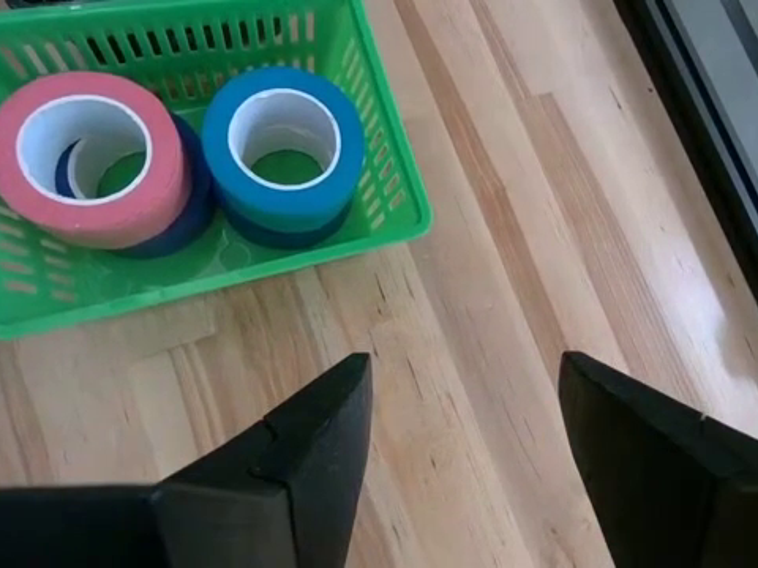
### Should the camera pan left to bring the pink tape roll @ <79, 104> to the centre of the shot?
yes

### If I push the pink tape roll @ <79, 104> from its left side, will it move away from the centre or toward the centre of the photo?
toward the centre

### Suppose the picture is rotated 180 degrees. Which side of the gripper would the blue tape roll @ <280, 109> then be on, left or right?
right

